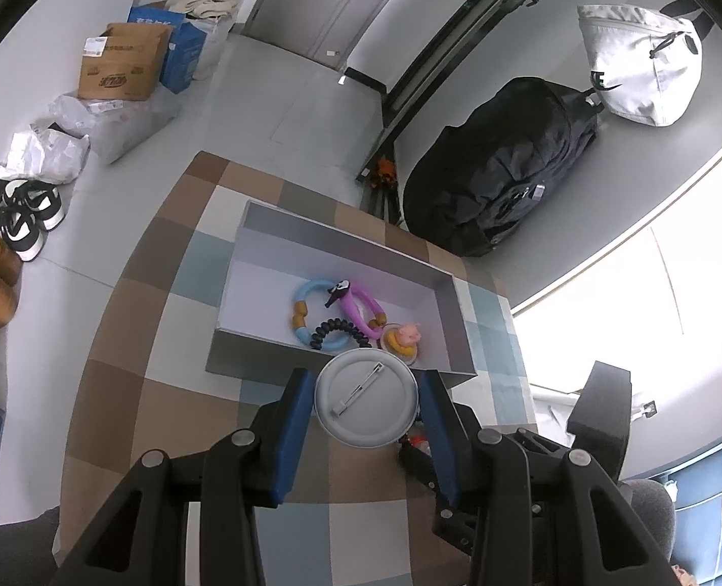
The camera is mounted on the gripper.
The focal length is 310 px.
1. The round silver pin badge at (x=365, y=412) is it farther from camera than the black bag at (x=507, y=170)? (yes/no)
No
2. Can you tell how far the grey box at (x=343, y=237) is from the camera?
22.3 cm
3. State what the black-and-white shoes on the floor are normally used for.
Wearing on the feet
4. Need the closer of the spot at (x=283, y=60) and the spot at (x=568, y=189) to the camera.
The spot at (x=568, y=189)
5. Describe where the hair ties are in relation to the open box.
The hair ties are inside the open box.
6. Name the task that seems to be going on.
Moving a round pin badge
